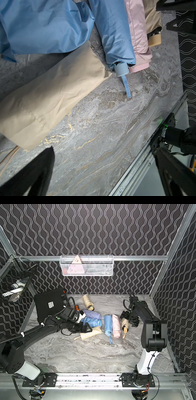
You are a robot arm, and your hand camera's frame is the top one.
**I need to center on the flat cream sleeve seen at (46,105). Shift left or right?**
left

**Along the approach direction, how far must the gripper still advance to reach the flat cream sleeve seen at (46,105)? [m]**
roughly 0.058 m

